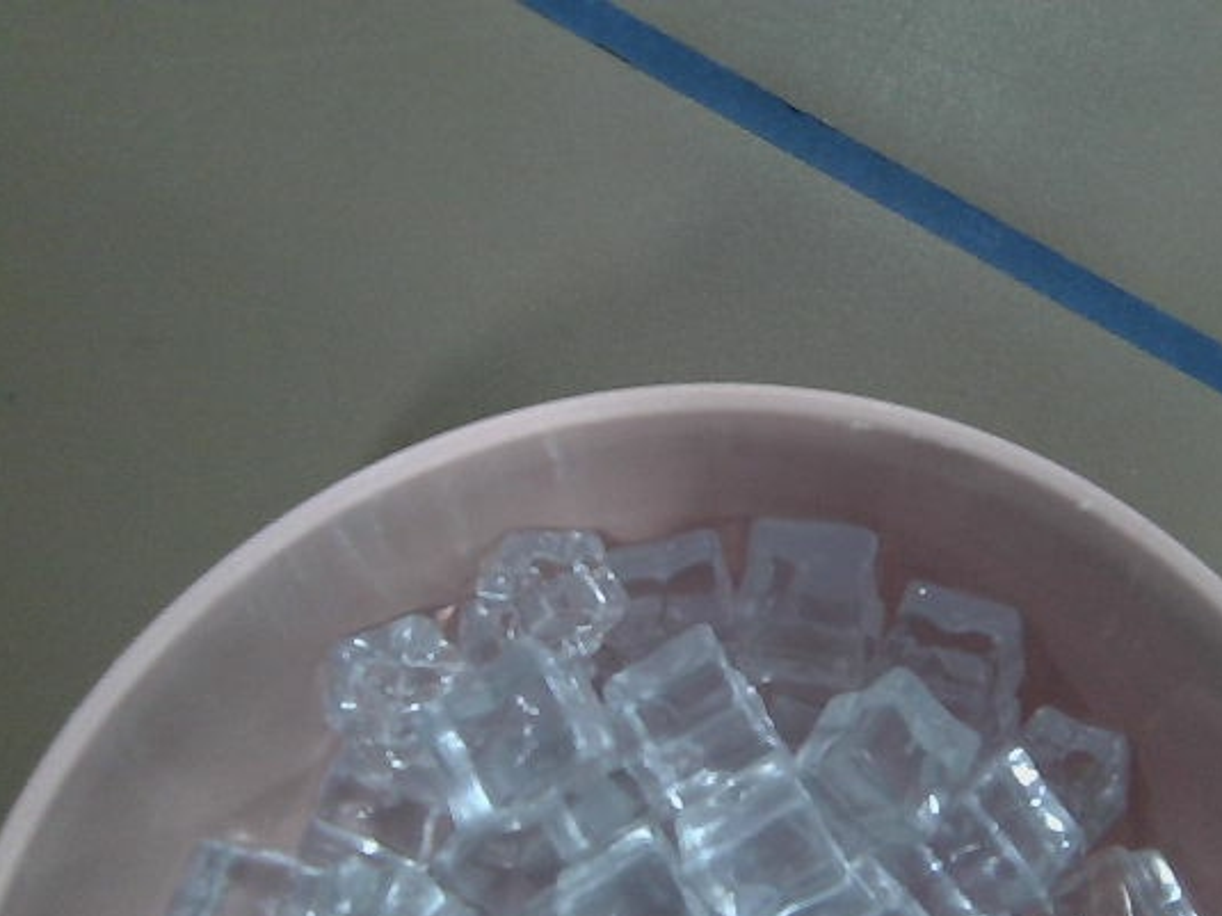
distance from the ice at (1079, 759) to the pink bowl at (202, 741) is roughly 15 cm
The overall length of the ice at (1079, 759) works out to 2 cm.
